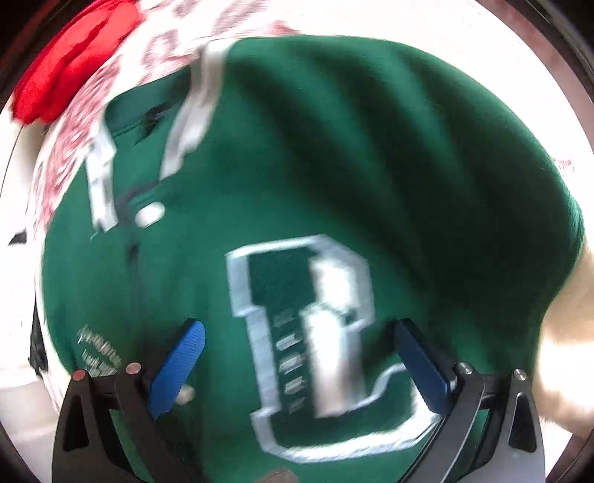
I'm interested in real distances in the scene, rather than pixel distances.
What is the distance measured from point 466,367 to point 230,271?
0.126m

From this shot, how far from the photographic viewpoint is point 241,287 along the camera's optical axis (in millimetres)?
122

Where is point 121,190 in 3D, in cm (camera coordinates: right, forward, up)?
(-14.1, 13.8, 5.0)

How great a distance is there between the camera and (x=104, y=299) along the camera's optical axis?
11.8 cm

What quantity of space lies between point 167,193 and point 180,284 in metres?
0.067

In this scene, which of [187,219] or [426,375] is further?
[187,219]

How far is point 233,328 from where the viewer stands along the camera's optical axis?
0.117 metres

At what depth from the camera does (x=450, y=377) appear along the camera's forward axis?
6.2cm

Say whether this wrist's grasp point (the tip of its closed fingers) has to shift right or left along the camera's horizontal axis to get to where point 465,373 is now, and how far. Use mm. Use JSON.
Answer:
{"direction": "right", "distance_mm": 66}

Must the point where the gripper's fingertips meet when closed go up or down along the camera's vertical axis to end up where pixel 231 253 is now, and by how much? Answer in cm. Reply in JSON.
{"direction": "up", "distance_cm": 3.5}

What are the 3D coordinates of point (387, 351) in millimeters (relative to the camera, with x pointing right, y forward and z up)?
(50, 112, -55)

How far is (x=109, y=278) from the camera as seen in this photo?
123 mm

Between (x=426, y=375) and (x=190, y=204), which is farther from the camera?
(x=190, y=204)

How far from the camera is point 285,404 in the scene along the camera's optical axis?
0.348 ft

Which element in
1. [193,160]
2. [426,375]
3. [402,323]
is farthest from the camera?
[193,160]

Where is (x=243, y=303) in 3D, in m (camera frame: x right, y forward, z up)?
(-0.029, 0.120, -0.027)

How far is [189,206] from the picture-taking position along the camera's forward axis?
0.135m

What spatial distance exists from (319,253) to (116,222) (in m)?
0.153

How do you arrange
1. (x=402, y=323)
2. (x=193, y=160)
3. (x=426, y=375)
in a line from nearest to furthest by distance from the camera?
(x=426, y=375), (x=402, y=323), (x=193, y=160)

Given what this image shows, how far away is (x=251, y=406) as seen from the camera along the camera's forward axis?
0.345ft

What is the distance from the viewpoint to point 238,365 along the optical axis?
0.112m

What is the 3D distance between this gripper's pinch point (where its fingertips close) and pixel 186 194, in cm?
10.5

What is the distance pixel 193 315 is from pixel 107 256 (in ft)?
0.293

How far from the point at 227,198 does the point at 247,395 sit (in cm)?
11.6

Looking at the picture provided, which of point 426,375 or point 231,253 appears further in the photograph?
point 231,253

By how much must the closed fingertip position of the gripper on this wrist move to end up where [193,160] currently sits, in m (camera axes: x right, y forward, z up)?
(-0.073, 0.008, 0.099)
